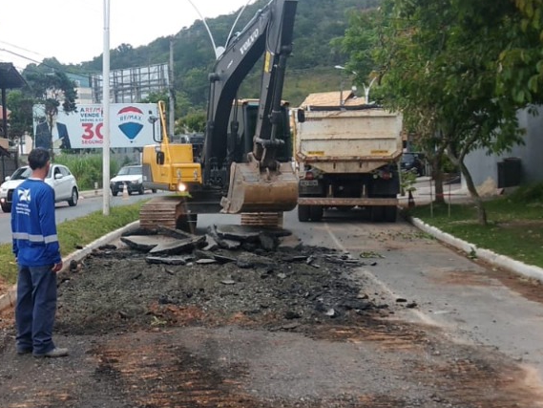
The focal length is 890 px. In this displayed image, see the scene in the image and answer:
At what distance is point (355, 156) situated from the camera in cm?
2276

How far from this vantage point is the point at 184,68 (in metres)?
70.6

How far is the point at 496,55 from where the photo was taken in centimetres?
1388

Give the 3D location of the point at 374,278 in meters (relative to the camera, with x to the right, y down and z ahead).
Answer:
(1.45, 1.06, 12.77)

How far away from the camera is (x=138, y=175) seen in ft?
152

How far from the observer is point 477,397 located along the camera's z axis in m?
6.38

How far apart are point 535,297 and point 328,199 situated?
12.0 m

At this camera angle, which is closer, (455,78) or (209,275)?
(209,275)

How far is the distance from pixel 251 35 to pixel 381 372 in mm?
8927

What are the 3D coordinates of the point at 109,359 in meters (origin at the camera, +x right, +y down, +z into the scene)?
(-1.38, 1.32, 7.39)

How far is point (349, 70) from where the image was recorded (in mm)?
31792

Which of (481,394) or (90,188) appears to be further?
(90,188)

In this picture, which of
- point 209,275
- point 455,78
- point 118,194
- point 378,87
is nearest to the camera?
point 209,275

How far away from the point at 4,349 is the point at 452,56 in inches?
385

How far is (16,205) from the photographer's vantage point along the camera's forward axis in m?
7.74

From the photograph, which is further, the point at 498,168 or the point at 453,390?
the point at 498,168

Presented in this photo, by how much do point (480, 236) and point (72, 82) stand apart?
161 ft

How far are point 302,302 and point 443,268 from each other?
4.72m

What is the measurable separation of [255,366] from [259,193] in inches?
265

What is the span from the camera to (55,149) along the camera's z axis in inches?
2602

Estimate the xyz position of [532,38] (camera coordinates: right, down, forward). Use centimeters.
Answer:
(364, -230, 1300)

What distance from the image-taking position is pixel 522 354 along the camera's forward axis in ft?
25.9

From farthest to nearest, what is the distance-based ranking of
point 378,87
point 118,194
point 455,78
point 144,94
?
point 144,94
point 118,194
point 378,87
point 455,78
